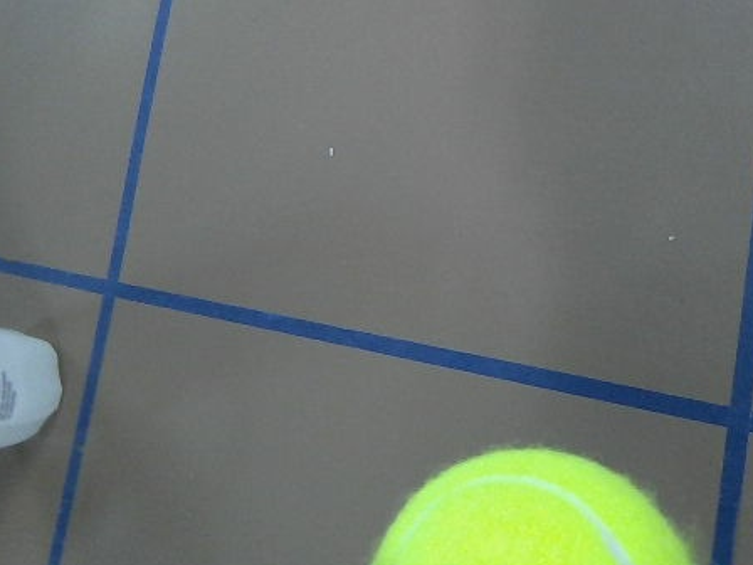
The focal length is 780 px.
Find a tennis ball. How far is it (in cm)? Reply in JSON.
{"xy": [510, 518], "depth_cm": 13.9}
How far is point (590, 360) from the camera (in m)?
0.404
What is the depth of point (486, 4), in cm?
45.5
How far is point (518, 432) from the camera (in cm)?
41.0
